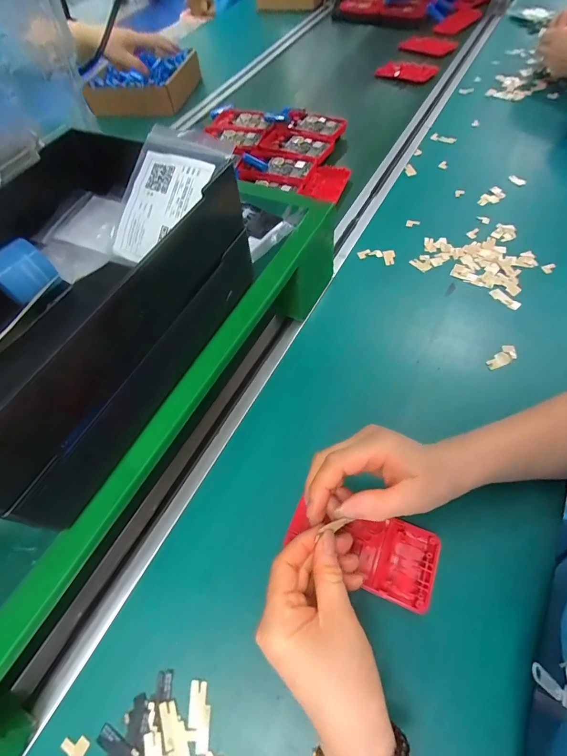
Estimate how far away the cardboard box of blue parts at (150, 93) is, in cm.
82.4
